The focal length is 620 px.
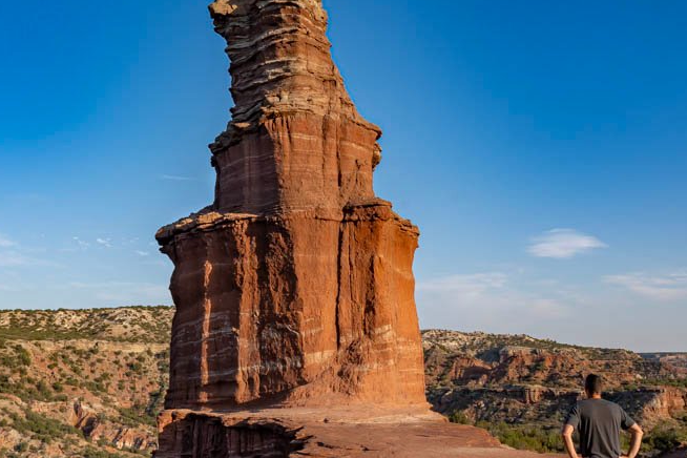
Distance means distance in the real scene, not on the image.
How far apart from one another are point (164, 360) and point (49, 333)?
15.0 m

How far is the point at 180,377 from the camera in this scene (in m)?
19.1

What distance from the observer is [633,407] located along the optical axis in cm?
3962

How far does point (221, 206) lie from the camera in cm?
2049

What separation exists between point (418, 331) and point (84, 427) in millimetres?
36659

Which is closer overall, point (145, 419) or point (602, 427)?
point (602, 427)

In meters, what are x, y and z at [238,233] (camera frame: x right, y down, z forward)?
(-3.08, 0.14, 18.41)

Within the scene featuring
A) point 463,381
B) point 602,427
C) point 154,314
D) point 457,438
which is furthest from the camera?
point 154,314

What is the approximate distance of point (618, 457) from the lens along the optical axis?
5.81 metres

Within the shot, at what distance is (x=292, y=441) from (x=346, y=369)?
4423mm

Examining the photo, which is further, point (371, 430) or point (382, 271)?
point (382, 271)

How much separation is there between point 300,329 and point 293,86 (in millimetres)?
7725

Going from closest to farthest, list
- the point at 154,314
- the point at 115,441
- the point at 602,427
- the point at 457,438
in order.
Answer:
the point at 602,427
the point at 457,438
the point at 115,441
the point at 154,314

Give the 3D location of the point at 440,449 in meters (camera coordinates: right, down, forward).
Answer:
(1.99, 4.51, 12.74)

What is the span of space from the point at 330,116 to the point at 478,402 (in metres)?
32.7

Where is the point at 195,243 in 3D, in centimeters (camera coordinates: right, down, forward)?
(-452, 44, 1913)

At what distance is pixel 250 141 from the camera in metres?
19.6

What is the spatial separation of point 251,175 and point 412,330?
22.7 ft

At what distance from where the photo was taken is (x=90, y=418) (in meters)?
47.6

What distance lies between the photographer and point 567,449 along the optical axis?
582 centimetres

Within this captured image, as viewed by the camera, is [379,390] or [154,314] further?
[154,314]

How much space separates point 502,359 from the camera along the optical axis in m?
61.7

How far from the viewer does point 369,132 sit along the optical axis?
20.9 m
